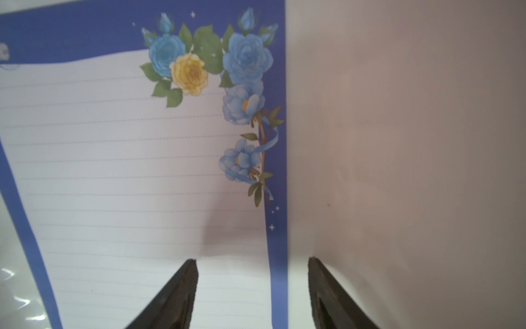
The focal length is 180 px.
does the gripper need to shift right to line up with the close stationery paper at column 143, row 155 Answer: no
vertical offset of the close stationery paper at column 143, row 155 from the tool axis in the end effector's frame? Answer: You'd move 0.047 metres up.
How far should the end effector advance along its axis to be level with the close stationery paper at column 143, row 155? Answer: About 0.028 metres along the axis.
